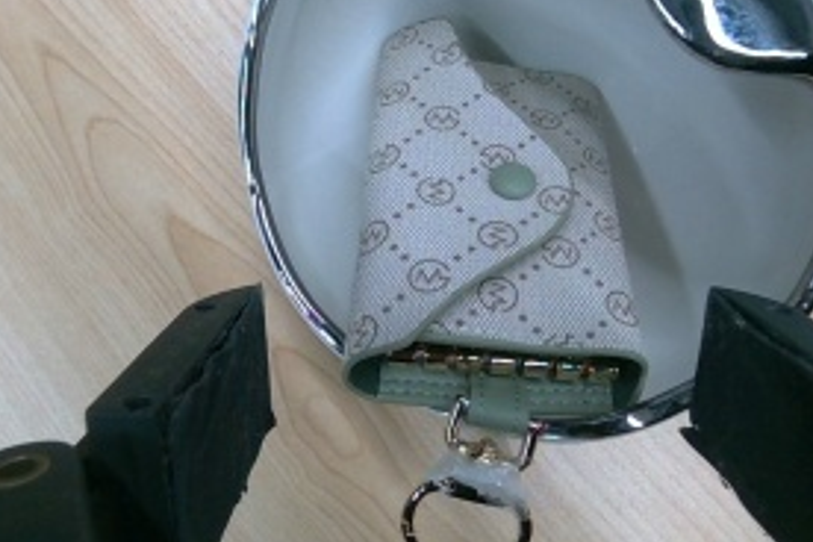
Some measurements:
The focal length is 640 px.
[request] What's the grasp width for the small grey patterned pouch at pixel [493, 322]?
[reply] My estimate is 58 mm.
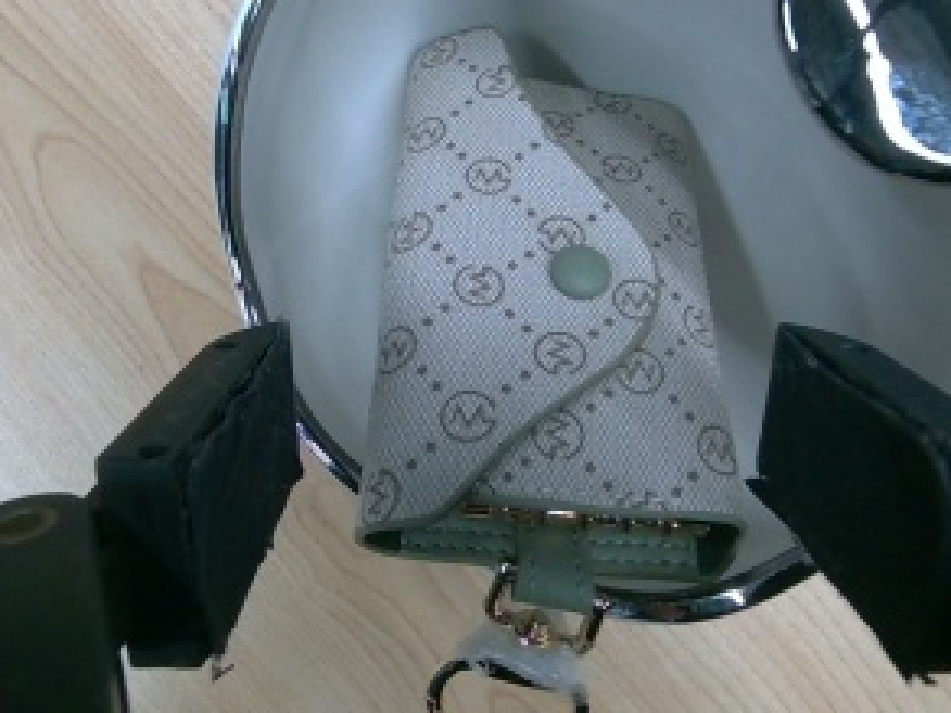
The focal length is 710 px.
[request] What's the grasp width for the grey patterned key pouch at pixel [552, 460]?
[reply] My estimate is 60 mm.
